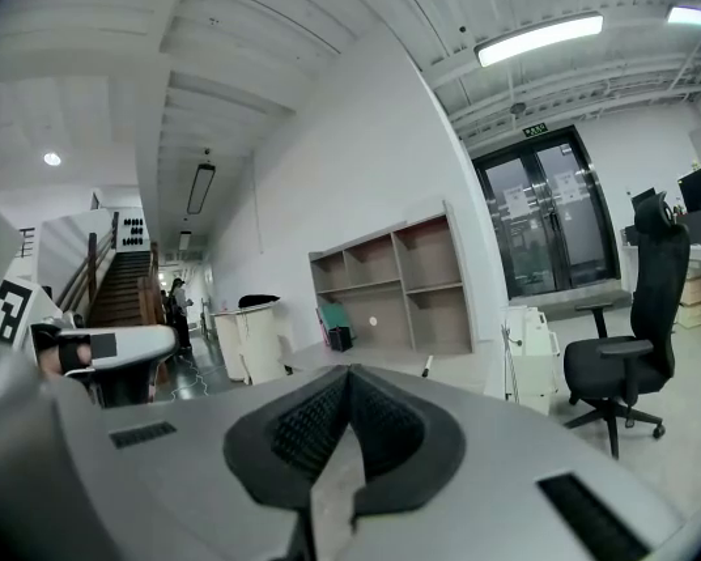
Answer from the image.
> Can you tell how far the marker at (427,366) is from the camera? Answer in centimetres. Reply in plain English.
The camera is separated from the marker at (427,366) by 65.2 cm.
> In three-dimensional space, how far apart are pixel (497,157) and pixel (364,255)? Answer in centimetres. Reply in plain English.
A string stretched from pixel (497,157) to pixel (364,255) would measure 324.7 cm.
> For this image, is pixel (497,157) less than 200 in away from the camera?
yes
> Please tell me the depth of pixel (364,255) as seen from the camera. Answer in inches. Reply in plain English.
The z-distance from the camera to pixel (364,255) is 43.9 in.
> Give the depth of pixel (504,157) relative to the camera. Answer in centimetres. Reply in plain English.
Seen from the camera, pixel (504,157) lies at a depth of 237.3 cm.
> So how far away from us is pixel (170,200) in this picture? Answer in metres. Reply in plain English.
Pixel (170,200) lies at roughly 2.308 m from the camera.
